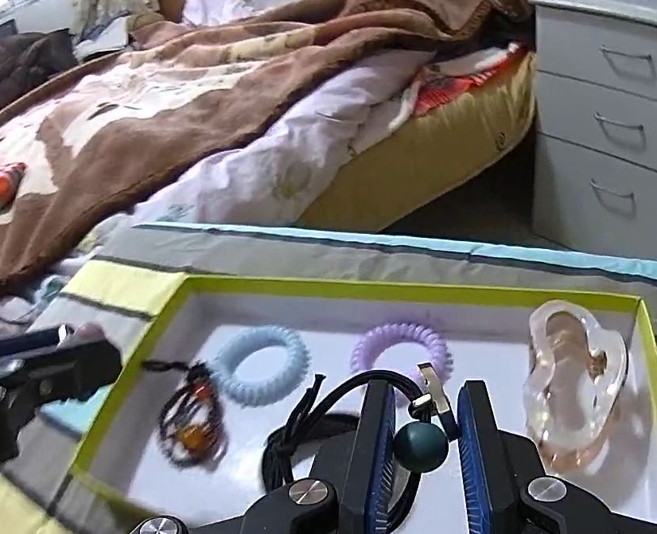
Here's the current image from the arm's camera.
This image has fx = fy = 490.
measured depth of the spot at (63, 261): 56 centimeters.
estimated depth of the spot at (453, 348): 26 centimeters.
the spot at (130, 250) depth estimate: 42 centimeters.
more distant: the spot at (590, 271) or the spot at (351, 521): The spot at (590, 271).
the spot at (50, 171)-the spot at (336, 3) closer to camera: The spot at (50, 171).
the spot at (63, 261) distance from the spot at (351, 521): 60 centimeters.
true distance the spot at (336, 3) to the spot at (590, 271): 112 centimeters.
